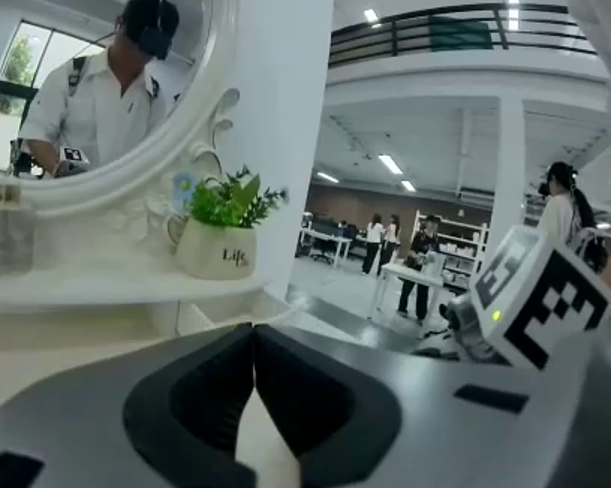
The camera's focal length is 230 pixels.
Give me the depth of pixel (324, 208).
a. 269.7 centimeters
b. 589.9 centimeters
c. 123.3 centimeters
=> b. 589.9 centimeters
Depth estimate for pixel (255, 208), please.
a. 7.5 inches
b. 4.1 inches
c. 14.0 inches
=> c. 14.0 inches
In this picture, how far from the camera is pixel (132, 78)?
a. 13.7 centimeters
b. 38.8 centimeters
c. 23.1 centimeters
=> c. 23.1 centimeters
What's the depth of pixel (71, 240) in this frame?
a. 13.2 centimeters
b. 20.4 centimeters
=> b. 20.4 centimeters
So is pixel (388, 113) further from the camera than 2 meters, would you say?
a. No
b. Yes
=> b. Yes
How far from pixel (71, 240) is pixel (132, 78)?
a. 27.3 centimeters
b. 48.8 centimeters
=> a. 27.3 centimeters
